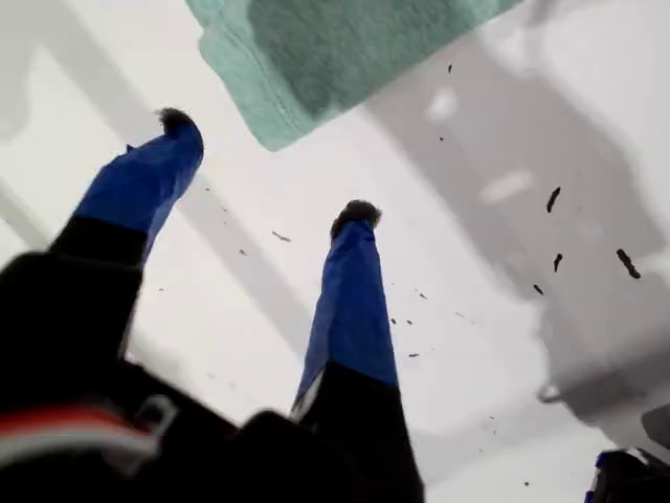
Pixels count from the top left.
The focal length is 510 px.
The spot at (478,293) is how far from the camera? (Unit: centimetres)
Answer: 23.3 centimetres
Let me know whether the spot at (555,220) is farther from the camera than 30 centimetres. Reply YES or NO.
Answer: NO
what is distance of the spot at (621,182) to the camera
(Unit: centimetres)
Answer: 17.5 centimetres
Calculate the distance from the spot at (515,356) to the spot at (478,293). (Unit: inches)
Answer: 1.6 inches
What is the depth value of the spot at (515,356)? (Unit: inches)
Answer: 9.7 inches
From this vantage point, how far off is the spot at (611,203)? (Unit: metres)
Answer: 0.181 metres
